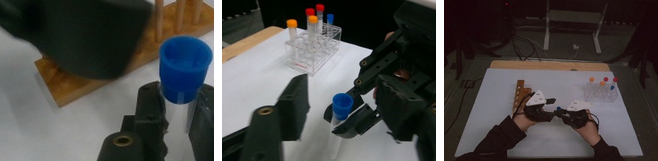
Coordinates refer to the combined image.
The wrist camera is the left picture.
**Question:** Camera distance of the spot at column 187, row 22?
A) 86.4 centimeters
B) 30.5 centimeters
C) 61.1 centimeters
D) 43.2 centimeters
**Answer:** B) 30.5 centimeters

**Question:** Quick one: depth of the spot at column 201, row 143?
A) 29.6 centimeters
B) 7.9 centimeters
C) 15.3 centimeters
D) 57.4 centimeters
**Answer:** B) 7.9 centimeters

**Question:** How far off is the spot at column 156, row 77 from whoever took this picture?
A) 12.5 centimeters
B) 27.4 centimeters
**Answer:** B) 27.4 centimeters

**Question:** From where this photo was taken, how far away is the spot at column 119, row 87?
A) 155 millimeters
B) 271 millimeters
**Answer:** B) 271 millimeters

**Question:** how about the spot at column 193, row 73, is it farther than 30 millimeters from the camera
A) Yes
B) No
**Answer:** A) Yes

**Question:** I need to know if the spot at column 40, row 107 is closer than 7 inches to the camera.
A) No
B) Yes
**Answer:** A) No

